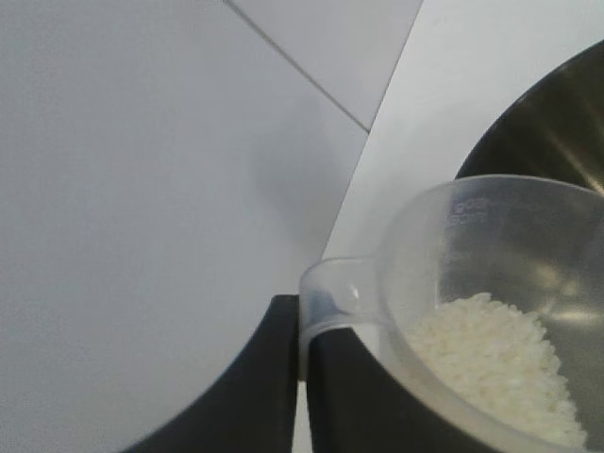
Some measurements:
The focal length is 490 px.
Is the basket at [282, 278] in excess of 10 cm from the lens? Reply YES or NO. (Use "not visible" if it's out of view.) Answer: not visible
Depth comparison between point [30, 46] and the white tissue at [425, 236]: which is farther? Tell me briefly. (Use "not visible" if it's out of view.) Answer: not visible
